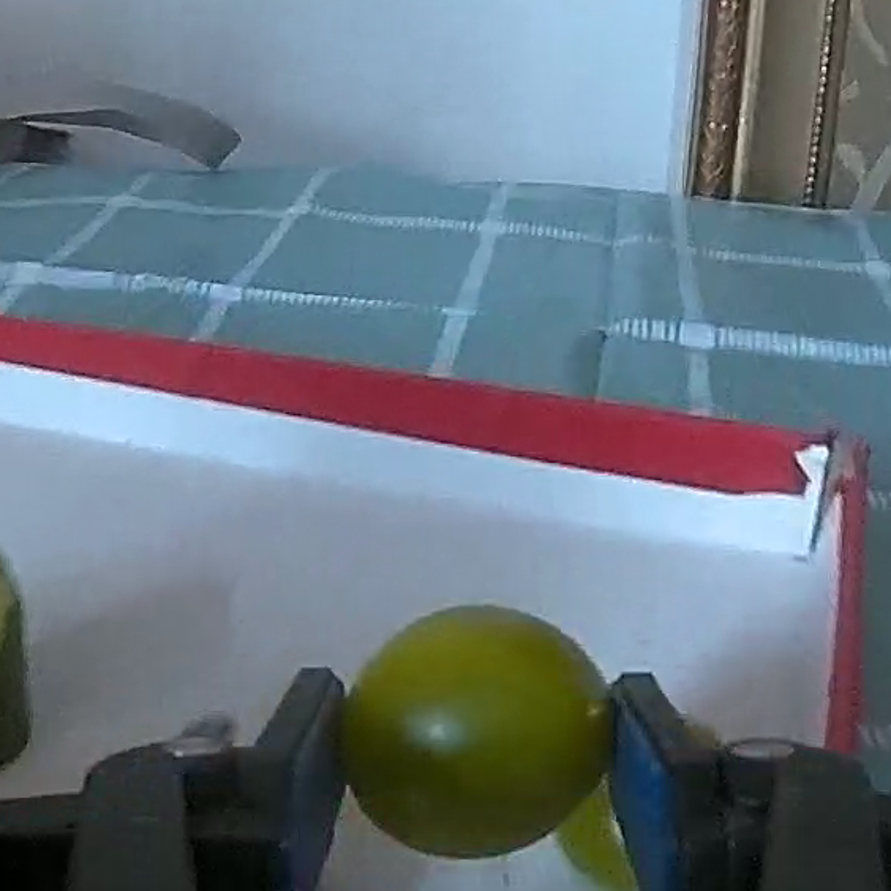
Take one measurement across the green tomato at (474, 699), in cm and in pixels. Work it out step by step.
Actual span: about 3.0 cm
Endpoints: (474, 605), (474, 860)
Apparent span = 860 - 605 = 255 px
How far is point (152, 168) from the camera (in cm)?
58.8
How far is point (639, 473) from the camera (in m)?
0.307
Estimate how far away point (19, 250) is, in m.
0.491
